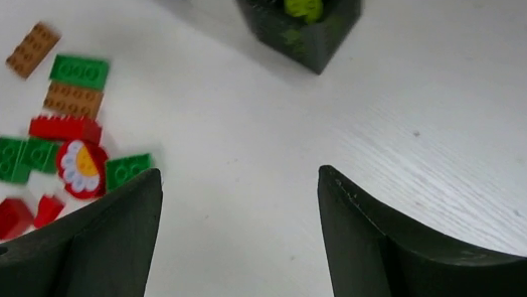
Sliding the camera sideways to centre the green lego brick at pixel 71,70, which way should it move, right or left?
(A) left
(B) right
A
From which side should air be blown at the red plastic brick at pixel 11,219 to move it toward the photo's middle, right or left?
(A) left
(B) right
A
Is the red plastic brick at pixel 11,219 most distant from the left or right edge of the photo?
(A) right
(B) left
A
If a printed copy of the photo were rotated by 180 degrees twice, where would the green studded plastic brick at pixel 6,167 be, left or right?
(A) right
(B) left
B
